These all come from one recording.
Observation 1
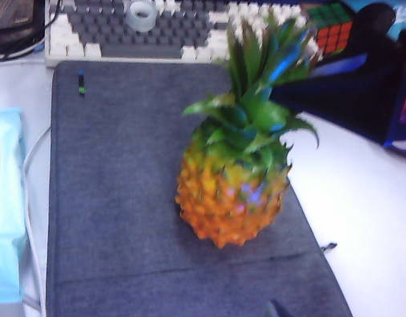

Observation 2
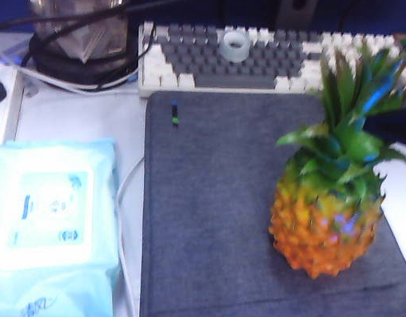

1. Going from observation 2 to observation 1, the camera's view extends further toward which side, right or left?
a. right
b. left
a.
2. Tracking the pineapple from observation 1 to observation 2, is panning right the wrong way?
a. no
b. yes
a.
